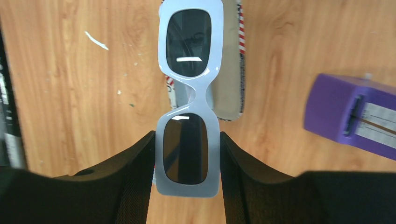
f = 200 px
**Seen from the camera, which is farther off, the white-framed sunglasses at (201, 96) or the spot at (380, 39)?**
That's the spot at (380, 39).

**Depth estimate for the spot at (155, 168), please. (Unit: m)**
Its depth is about 0.139 meters.

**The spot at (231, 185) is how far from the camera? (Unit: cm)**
It's roughly 9.5 centimeters from the lens.

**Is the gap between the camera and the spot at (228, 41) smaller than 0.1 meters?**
nope

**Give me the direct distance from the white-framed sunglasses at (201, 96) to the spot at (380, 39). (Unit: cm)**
The distance is about 33.3 centimeters.

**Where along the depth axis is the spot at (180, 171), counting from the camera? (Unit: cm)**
The spot at (180, 171) sits about 13.8 centimeters away.

